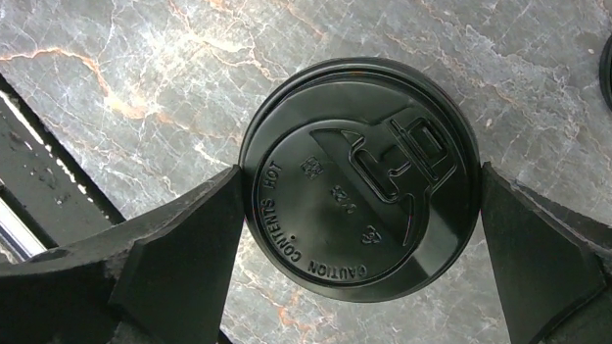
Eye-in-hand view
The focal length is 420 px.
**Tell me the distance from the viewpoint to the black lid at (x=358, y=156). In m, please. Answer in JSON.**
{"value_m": 0.140}

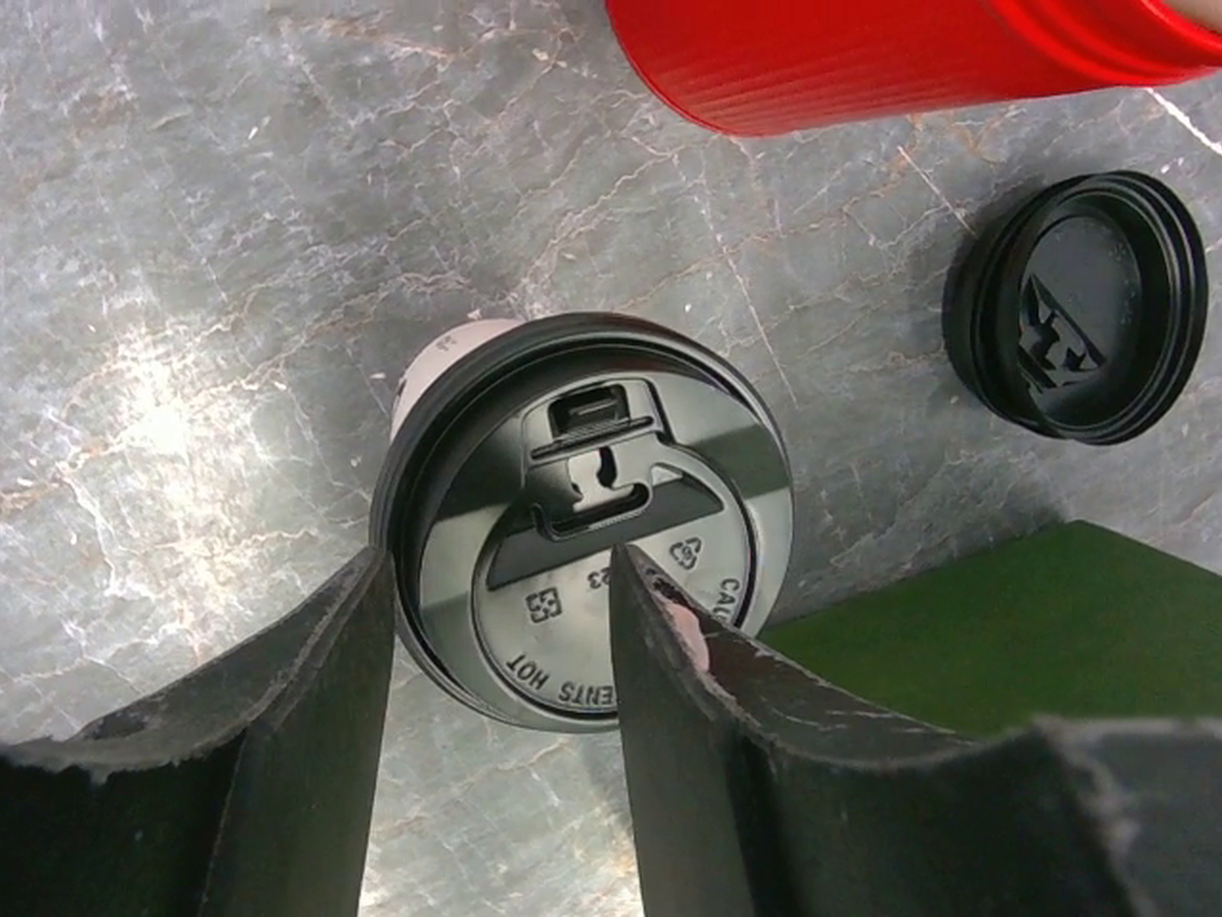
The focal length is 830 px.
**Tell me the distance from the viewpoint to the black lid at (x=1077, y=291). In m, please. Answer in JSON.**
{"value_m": 0.292}

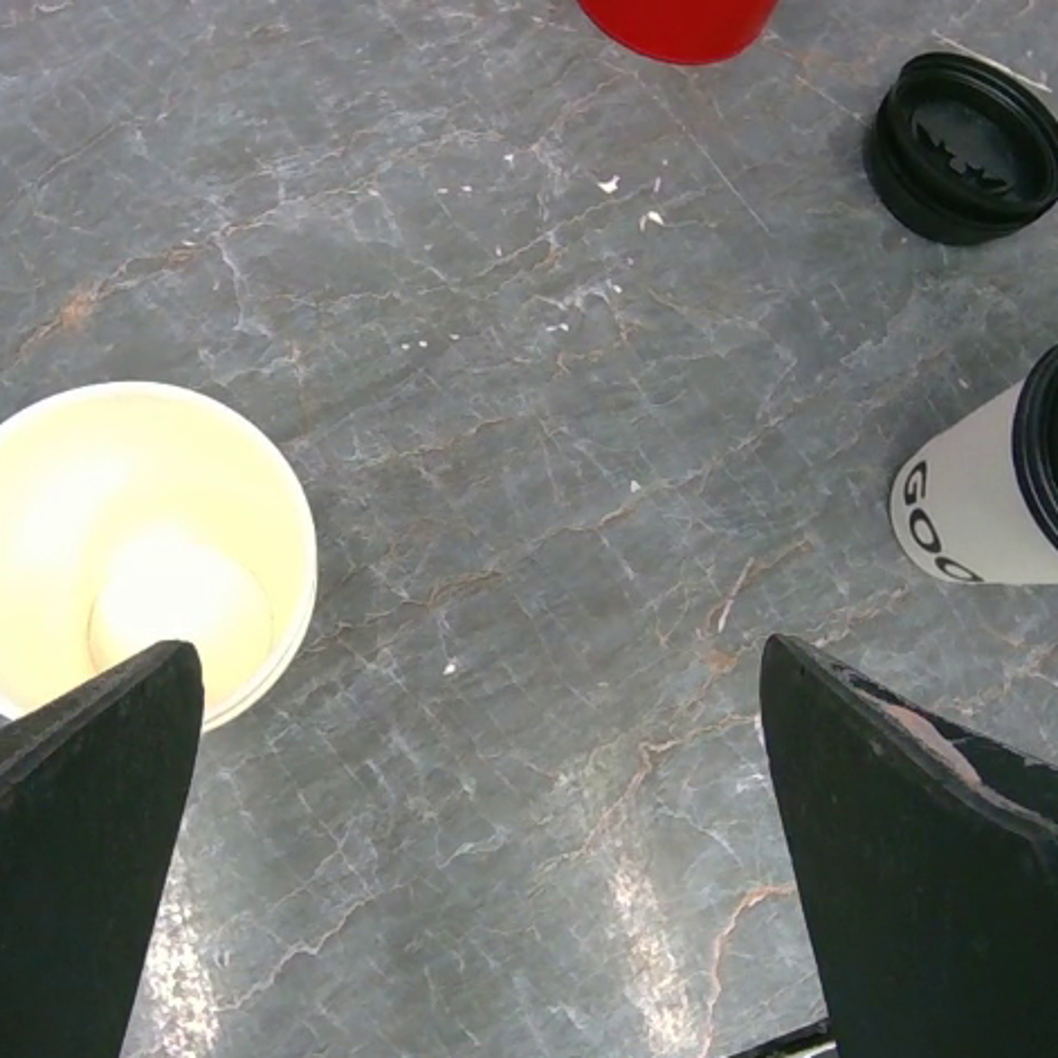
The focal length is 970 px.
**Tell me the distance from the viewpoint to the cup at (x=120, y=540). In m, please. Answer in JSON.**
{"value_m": 0.279}

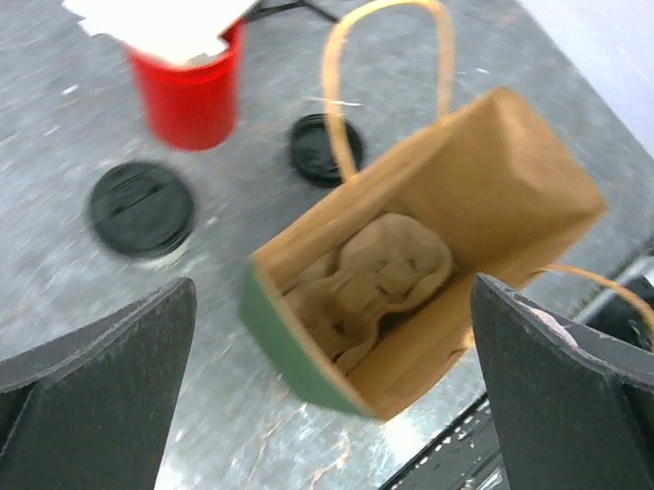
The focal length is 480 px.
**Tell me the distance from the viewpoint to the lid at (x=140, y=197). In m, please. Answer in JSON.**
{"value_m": 0.401}

